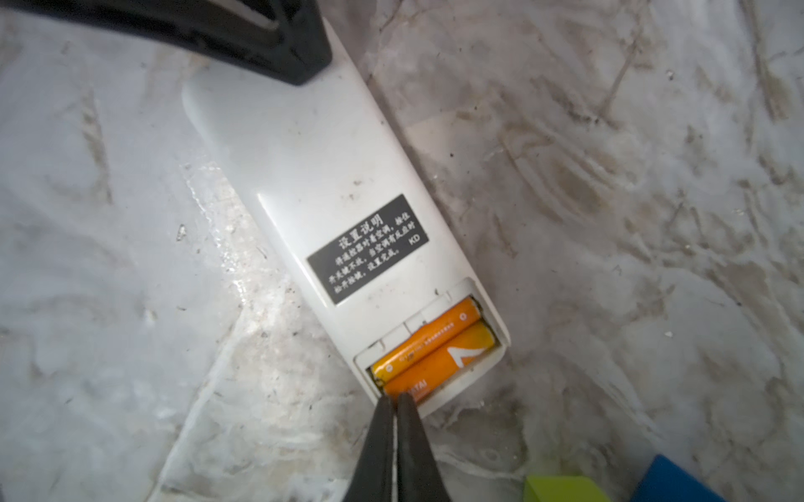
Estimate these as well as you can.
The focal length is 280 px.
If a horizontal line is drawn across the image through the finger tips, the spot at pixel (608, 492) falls below it.
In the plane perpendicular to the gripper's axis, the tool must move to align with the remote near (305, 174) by 27mm to the left and 67mm up.
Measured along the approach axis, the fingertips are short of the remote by 27mm.
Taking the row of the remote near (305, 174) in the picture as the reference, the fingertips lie below it.
